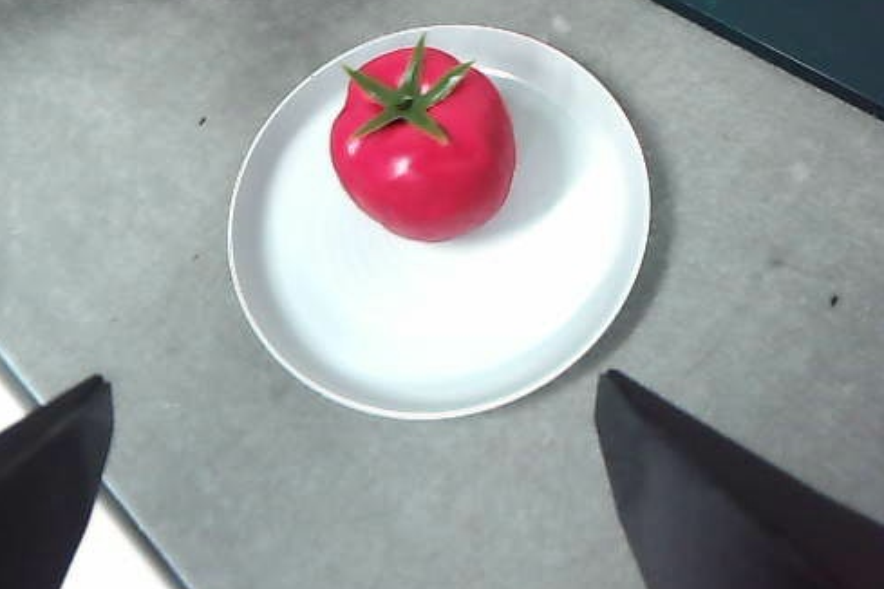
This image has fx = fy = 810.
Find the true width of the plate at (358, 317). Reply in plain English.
The span of the plate at (358, 317) from edge to edge is 18.5 centimetres.
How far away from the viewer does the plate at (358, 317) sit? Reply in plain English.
In camera coordinates, the plate at (358, 317) has a depth of 36.1 centimetres.
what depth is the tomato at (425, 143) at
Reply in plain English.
The tomato at (425, 143) lies at roughly 31.5 centimetres from the camera.
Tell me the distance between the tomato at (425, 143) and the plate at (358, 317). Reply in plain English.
Measured point to point, the tomato at (425, 143) and the plate at (358, 317) are 9.1 centimetres apart.
